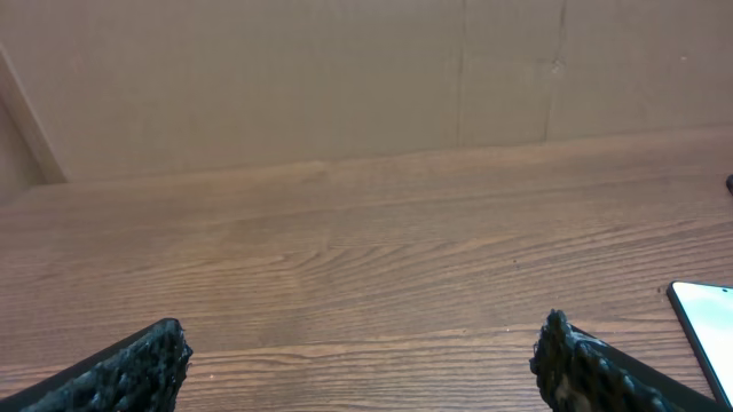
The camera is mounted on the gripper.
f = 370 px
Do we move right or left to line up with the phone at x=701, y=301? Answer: Right.
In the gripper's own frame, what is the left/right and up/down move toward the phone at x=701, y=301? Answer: 263 mm right, 121 mm down.
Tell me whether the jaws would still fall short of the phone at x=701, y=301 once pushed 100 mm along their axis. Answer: Yes.
